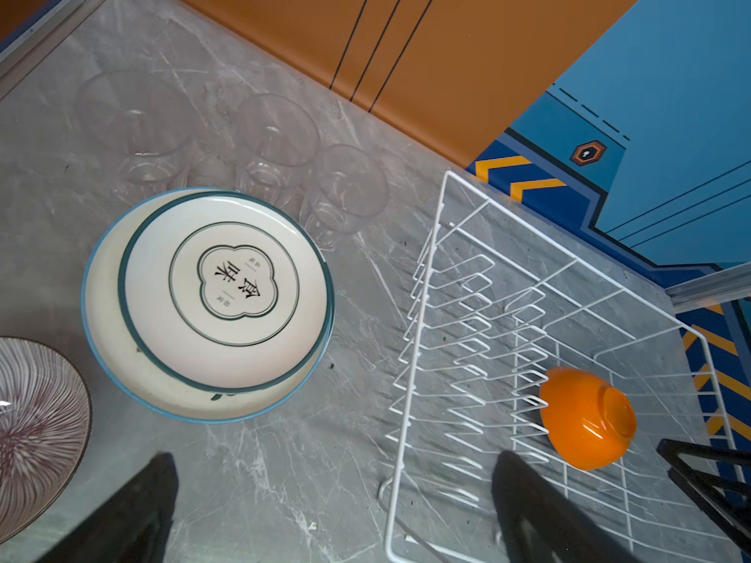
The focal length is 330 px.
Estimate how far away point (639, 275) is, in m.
0.713
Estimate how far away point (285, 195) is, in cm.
39.7
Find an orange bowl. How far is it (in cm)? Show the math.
Pixel: (589, 420)
Edge pixels: (559, 453), (606, 382)
Size in pixels = sqrt((606 - 559)**2 + (453 - 382)**2) = 85 px
Physical size ~ 9.8 cm
Depth = focal length * physical size / size in pixels = 330 * 9.8 / 85 = 38.0 cm
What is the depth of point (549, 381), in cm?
41.3
